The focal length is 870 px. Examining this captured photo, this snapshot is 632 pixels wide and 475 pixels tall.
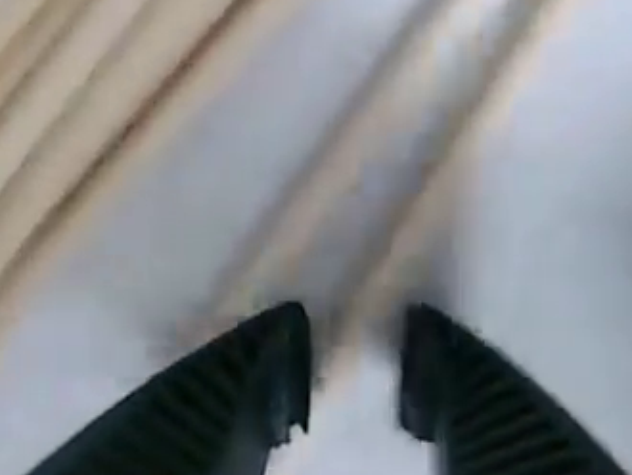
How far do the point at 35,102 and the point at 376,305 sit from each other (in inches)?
2.32

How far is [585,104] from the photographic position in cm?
12.6

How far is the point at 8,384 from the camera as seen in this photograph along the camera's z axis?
13.4 centimetres

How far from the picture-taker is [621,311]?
135mm

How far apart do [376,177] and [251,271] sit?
0.024 metres

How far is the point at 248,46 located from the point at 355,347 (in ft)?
0.163

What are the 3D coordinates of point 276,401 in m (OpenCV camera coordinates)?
(-0.005, 0.022, 0.119)

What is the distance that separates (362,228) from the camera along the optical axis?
5.24 inches

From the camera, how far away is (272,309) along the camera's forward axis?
0.129 m

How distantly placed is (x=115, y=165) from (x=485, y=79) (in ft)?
0.181

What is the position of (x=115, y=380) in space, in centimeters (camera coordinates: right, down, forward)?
(-3.1, 2.2, 13.9)

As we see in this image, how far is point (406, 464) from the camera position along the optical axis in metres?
0.145

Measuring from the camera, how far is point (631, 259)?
13.3cm

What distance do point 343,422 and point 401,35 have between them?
0.063 meters

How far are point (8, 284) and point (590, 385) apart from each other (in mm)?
91

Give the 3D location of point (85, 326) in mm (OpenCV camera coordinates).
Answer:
(-35, 14, 135)

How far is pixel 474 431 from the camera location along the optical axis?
0.340 ft

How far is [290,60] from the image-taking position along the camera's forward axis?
0.406 ft
